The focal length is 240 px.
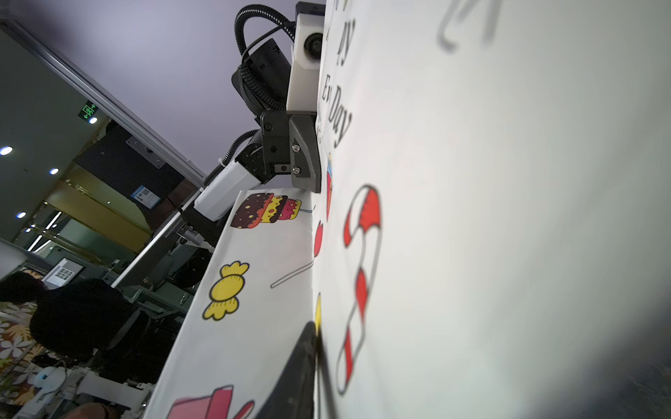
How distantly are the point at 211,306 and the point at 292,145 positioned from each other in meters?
0.120

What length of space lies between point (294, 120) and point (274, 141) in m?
0.031

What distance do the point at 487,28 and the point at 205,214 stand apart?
1.566 ft

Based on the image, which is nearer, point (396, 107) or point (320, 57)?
point (396, 107)

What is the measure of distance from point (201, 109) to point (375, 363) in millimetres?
764

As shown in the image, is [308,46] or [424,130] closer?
[424,130]

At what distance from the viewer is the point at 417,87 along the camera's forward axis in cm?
4.9

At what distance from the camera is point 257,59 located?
255mm

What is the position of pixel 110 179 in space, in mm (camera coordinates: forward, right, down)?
(715, -690, -69)

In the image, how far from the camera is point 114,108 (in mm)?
612

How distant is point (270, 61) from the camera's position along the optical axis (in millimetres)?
258

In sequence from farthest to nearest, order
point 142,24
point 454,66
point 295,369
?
point 142,24 → point 295,369 → point 454,66

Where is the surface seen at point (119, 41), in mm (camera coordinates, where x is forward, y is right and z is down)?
(563, -525, -363)

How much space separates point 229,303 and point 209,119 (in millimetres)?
694

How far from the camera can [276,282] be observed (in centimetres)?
12.0

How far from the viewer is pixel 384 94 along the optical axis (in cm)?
6.0

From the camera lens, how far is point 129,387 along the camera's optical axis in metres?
0.747

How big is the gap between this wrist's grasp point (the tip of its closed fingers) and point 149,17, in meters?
0.780

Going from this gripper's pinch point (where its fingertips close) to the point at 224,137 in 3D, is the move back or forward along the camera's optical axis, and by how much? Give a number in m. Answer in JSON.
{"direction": "forward", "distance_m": 0.603}

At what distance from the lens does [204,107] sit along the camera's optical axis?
0.654m

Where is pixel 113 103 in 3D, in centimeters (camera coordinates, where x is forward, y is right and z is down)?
(61.4, -58.6, -24.4)

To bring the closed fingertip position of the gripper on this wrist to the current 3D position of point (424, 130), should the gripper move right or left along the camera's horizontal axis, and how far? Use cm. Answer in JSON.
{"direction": "right", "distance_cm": 1.7}

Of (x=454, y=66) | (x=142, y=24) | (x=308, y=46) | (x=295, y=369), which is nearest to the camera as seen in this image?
(x=454, y=66)

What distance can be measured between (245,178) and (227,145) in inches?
16.79

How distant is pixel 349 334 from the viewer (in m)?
0.072

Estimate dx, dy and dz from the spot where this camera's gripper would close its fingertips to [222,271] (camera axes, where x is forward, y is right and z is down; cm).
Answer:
(3.2, -6.3, -1.6)

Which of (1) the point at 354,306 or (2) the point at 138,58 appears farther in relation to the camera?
(2) the point at 138,58
